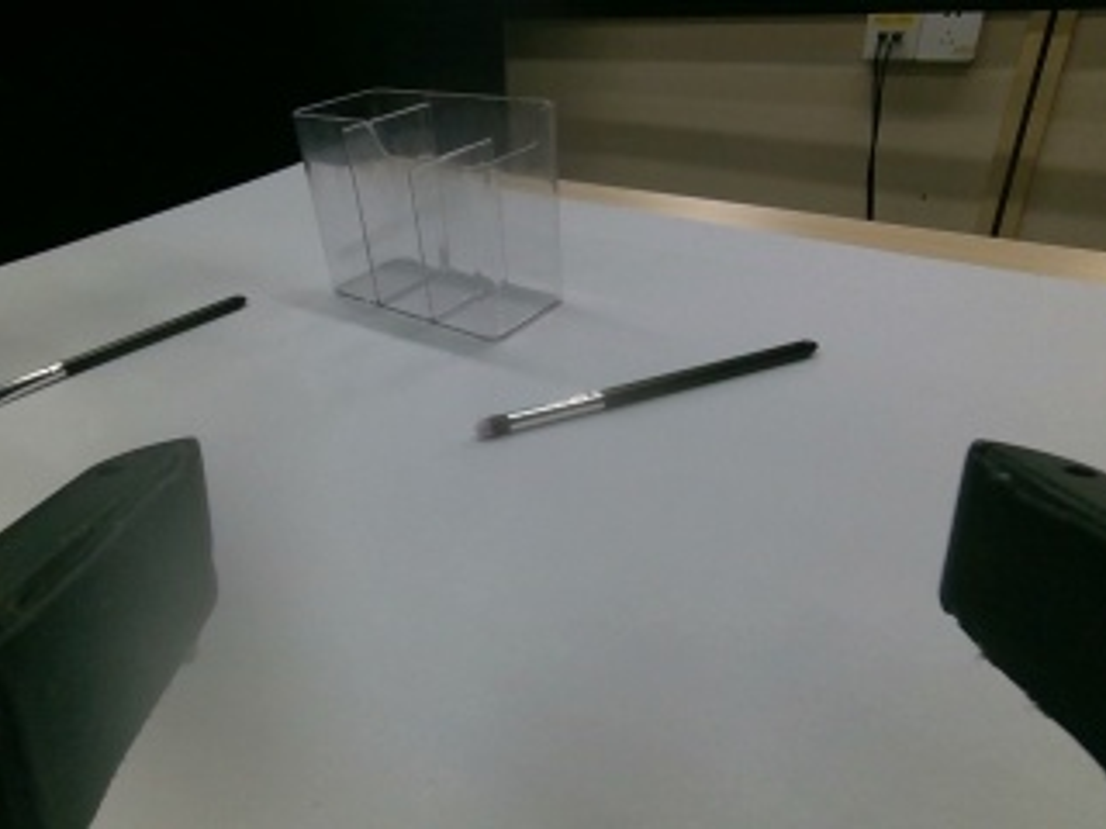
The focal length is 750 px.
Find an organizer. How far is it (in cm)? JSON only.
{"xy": [430, 164], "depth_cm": 33.1}
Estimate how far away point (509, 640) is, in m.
0.213
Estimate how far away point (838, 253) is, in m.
0.414
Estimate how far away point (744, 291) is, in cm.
38.4
